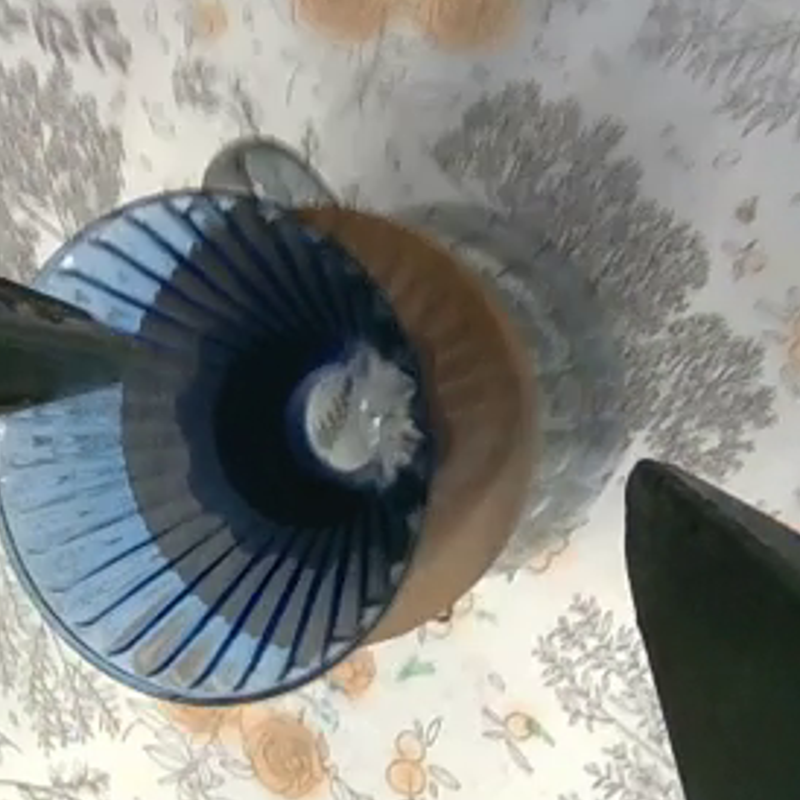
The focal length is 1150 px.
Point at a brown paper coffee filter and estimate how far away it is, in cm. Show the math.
Location: (483, 395)
Endpoints: (404, 226), (466, 592)
Size in the image = sqrt((466 - 404)**2 + (592 - 226)**2) = 371 px
Real size ~ 8.0 cm
Distance from the camera = focal length * real size / size in the image = 1150 * 8.0 / 371 = 24.8 cm
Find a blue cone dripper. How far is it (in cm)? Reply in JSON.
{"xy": [211, 518], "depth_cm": 25.6}
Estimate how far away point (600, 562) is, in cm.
33.6
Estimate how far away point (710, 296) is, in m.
0.323
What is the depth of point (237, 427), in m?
0.270
